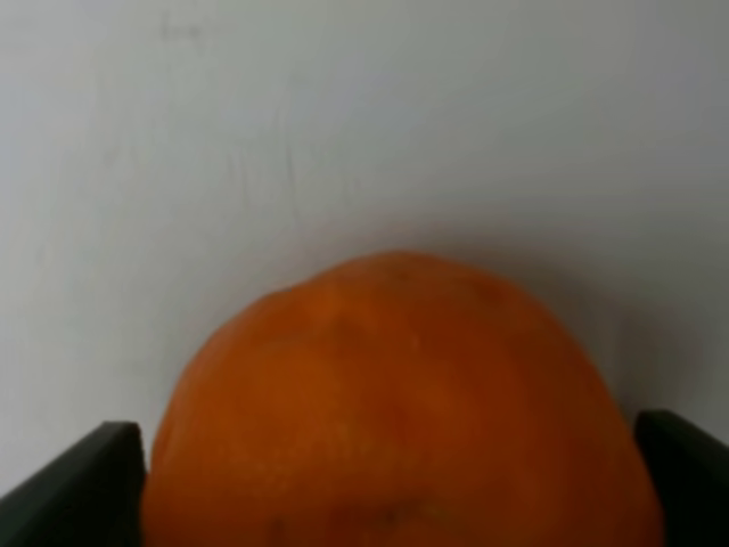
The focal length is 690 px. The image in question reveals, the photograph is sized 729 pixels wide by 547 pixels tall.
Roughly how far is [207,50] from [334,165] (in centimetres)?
3.3

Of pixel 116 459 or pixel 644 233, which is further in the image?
pixel 644 233

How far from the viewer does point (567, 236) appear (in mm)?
145

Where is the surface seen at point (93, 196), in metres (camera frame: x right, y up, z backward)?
(-0.056, 0.016, -0.144)

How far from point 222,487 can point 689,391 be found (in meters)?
0.109

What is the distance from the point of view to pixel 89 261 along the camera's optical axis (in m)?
0.149

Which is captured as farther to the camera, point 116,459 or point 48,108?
point 48,108

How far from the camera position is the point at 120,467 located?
0.381 feet

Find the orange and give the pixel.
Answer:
(399, 411)

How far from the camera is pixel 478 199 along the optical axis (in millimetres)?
143

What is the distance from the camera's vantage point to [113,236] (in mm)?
147

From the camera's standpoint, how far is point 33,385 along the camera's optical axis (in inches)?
6.29

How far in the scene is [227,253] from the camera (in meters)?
0.147

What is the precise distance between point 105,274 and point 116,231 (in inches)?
0.40

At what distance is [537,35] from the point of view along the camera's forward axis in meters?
0.135

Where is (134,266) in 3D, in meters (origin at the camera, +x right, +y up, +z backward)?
(-0.050, 0.002, -0.149)
